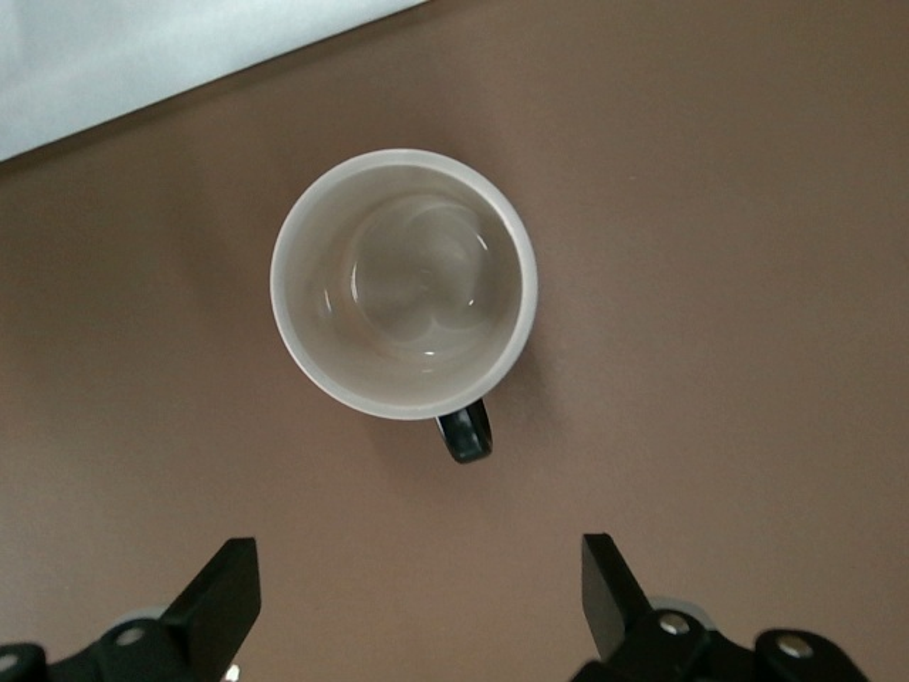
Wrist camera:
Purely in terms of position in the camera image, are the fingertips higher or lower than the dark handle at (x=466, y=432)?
lower

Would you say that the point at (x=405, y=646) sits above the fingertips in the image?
no

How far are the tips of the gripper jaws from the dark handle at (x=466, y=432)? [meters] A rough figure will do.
0.07 meters

